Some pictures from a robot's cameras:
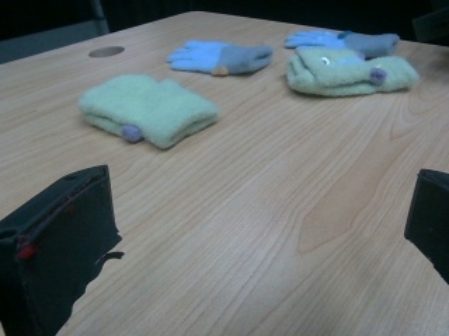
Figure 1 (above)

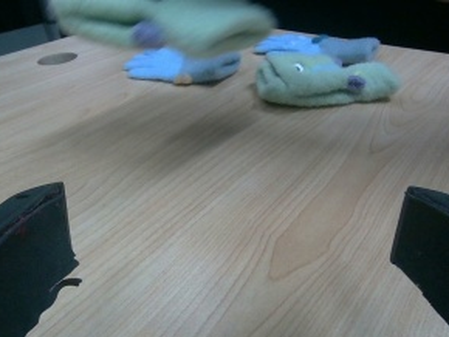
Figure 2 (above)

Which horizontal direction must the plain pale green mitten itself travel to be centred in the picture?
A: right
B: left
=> B
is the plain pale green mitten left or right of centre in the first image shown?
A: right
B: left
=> B
